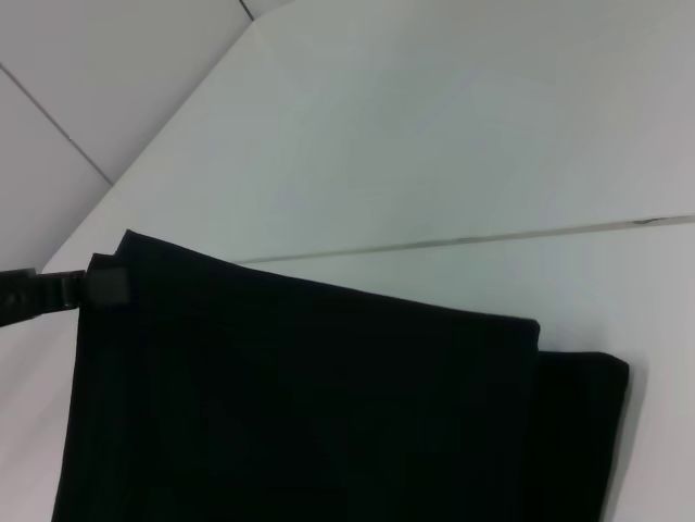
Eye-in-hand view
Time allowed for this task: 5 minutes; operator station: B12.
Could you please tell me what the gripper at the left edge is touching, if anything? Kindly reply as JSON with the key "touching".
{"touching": "black cloth"}
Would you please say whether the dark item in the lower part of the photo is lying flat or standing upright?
It is lying flat on the pale surface.
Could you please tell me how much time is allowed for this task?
5 minutes
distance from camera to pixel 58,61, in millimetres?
roughly 875 mm
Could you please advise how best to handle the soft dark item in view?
Grip it gently by a corner or edge and move it slowly so that it doesn't bunch up or drag.
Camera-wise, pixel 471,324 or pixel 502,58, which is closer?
pixel 471,324
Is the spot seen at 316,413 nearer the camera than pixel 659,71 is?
yes
